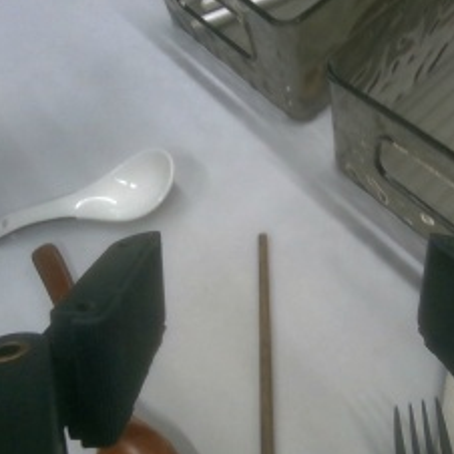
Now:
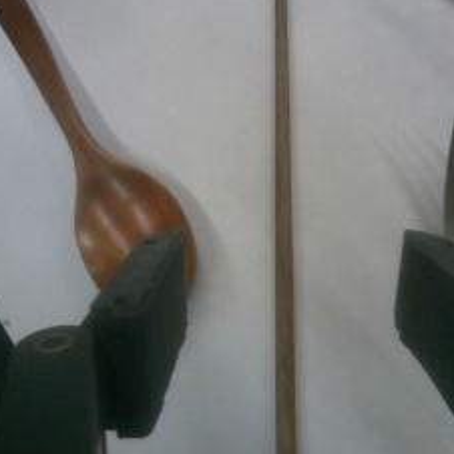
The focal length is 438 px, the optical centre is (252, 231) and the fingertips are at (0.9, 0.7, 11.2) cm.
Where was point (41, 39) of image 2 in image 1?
[67, 279]
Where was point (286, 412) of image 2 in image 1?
out of view
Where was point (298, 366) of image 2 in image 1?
out of view
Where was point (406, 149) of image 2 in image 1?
[369, 406]
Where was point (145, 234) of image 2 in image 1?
out of view
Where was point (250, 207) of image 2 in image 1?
out of view
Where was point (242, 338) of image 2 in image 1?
out of view
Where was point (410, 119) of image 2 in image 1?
[371, 379]
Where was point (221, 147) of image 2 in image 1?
[216, 400]
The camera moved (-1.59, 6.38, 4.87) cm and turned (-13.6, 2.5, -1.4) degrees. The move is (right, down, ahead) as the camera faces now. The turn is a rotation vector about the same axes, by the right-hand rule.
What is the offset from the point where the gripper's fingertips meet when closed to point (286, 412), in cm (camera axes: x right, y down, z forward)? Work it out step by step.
Same point in image 1: out of view, so can't triangulate
Depth ≈ 15.5 cm
Right of the camera = (x − centre x) × depth / focal length = (286 − 252) × 15.5 / 438 = 1.2 cm
Down from the camera = (y − centre y) × depth / focal length = (412 − 231) × 15.5 / 438 = 6.4 cm
Offset = (right, down, depth) − fingertips = (1.2, 6.4, 15.5) − (0.9, 0.7, 11.2) = (0.3, 5.7, 4.3) cm
Between the fingers? no
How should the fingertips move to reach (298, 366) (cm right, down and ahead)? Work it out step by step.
Same point in image 1: out of view, so can't triangulate
Depth ≈ 15.8 cm
Right of the camera = (x − centre x) × depth / focal length = (298 − 252) × 15.8 / 438 = 1.7 cm
Down from the camera = (y − centre y) × depth / focal length = (366 − 231) × 15.8 / 438 = 4.9 cm
Offset = (right, down, depth) − fingertips = (1.7, 4.9, 15.8) − (0.9, 0.7, 11.2) = (0.8, 4.2, 4.6) cm
Between the fingers? no
